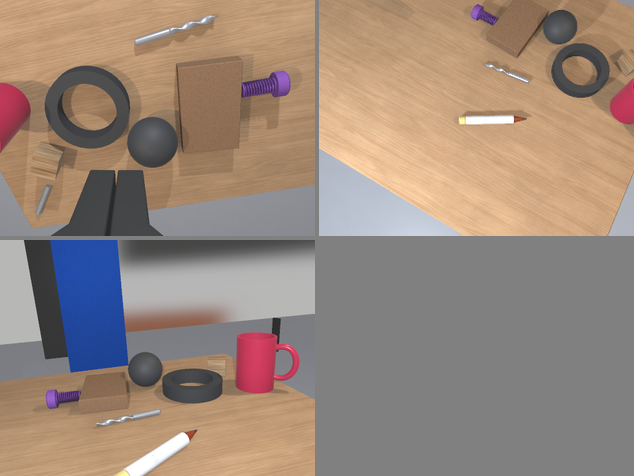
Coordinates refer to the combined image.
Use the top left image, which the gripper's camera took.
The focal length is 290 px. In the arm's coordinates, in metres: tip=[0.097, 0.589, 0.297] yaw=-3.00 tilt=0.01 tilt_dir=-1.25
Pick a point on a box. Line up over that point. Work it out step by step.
Box: at (209, 104)
Going straight down, the gripper lands at: (136, 45)
Gap right in the image ≈ 0.092 m
Gap up in the image ≈ -0.069 m
Image right, in the arm's axes = (cos(yaw), sin(yaw)) = (cos(-3.00), sin(-3.00)) = (-0.990, -0.141)
Image up, in the arm's axes = (-sin(yaw), cos(yaw)) = (0.141, -0.990)
Move = gap right * image right + gap up * image up = 0.092 * (-0.990, -0.141) + (-0.069) * (0.141, -0.990) = (-0.101, 0.055) m
Target = tip + move = (0.097, 0.589) + (-0.101, 0.055) = (-0.004, 0.644) m
Distance to move = sqrt((-0.101)^2 + 0.055^2) = 0.115 m
Lined up to begin with (within 0.02 m)? 0.115 >= 0.02, so no
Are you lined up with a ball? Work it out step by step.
Ball: at (152, 141)
Going straight down, the gripper lands at: (136, 45)
Gap right in the image ≈ 0.020 m
Gap up in the image ≈ -0.102 m
Image right, in the arm's axes = (cos(yaw), sin(yaw)) = (cos(-3.00), sin(-3.00)) = (-0.990, -0.141)
Image up, in the arm's axes = (-sin(yaw), cos(yaw)) = (0.141, -0.990)
Move = gap right * image right + gap up * image up = 0.020 * (-0.990, -0.141) + (-0.102) * (0.141, -0.990) = (-0.034, 0.098) m
Target = tip + move = (0.097, 0.589) + (-0.034, 0.098) = (0.063, 0.687) m
Distance to move = sqrt((-0.034)^2 + 0.098^2) = 0.104 m
Lined up (within 0.02 m)? 0.104 >= 0.02, so no
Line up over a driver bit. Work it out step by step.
Driver bit: at (43, 199)
Going straight down, the gripper lands at: (136, 45)
Gap right in the image ≈ -0.151 m
Gap up in the image ≈ -0.240 m
Image right, in the arm's axes = (cos(yaw), sin(yaw)) = (cos(-3.00), sin(-3.00)) = (-0.990, -0.141)
Image up, in the arm's axes = (-sin(yaw), cos(yaw)) = (0.141, -0.990)
Move = gap right * image right + gap up * image up = -0.151 * (-0.990, -0.141) + (-0.240) * (0.141, -0.990) = (0.116, 0.259) m
Target = tip + move = (0.097, 0.589) + (0.116, 0.259) = (0.213, 0.848) m
Distance to move = sqrt(0.116^2 + 0.259^2) = 0.284 m
Lined up to begin with (within 0.02 m)? 0.284 >= 0.02, so no
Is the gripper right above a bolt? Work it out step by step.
Bolt: at (268, 85)
Going straight down, the gripper lands at: (136, 45)
Gap right in the image ≈ 0.160 m
Gap up in the image ≈ -0.045 m
Image right, in the arm's axes = (cos(yaw), sin(yaw)) = (cos(-3.00), sin(-3.00)) = (-0.990, -0.141)
Image up, in the arm's axes = (-sin(yaw), cos(yaw)) = (0.141, -0.990)
Move = gap right * image right + gap up * image up = 0.160 * (-0.990, -0.141) + (-0.045) * (0.141, -0.990) = (-0.165, 0.022) m
Target = tip + move = (0.097, 0.589) + (-0.165, 0.022) = (-0.068, 0.611) m
Distance to move = sqrt((-0.165)^2 + 0.022^2) = 0.166 m
Lined up (within 0.02 m)? 0.166 >= 0.02, so no
